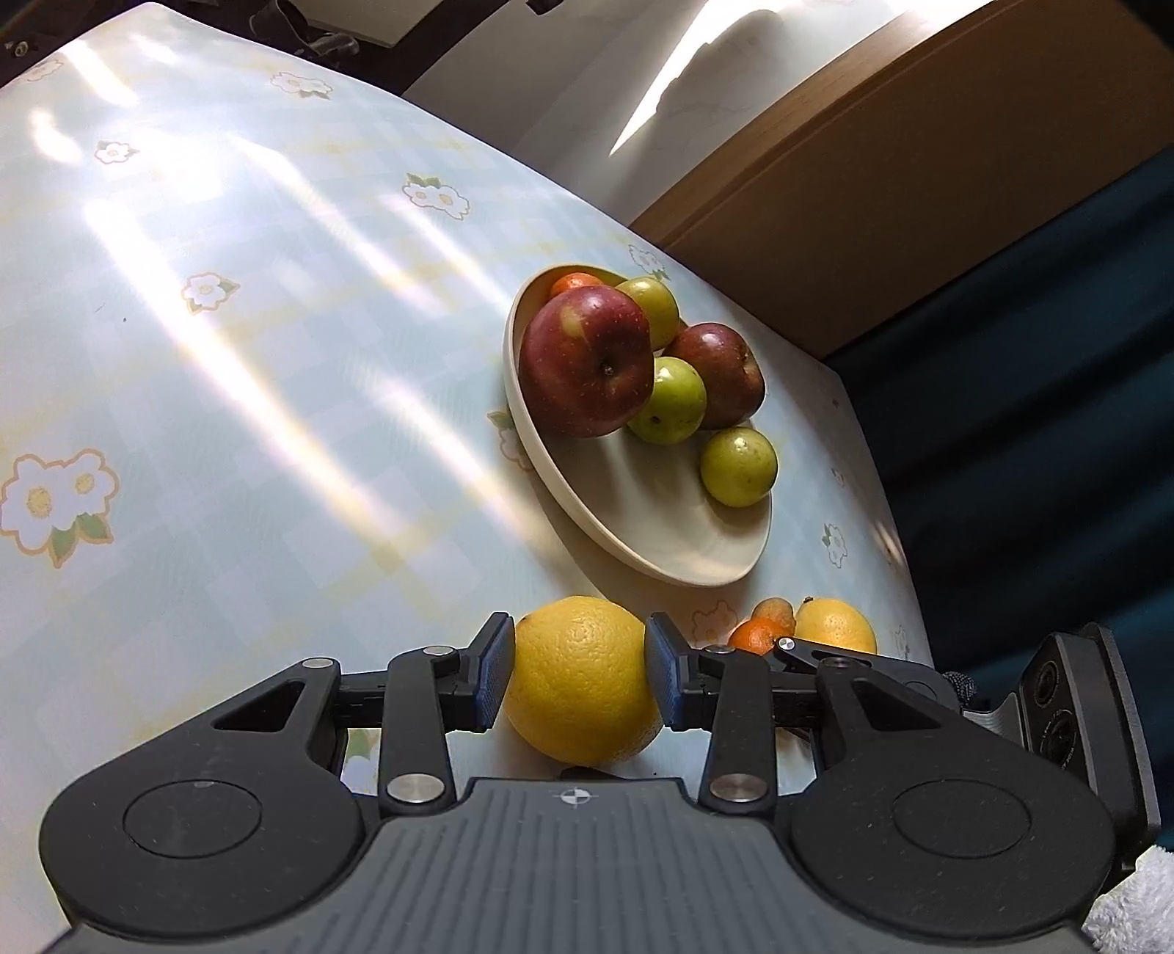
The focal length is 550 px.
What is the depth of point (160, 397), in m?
0.144
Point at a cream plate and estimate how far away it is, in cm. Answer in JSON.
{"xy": [637, 498], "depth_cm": 27.9}
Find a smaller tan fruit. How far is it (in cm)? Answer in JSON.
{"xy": [772, 607], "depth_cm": 29.6}
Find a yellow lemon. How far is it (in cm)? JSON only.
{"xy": [580, 700], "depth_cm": 13.0}
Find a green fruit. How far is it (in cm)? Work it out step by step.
Pixel: (674, 412)
Edge pixels: (655, 443), (689, 364)
Apparent size = √((689 − 655)² + (443 − 364)²) = 86 px
True size ≈ 4.5 cm
Distance = focal length × true size ÷ apparent size = 550 × 4.5 ÷ 86 = 28.8 cm
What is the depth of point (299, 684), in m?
0.081
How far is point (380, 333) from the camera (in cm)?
21.8
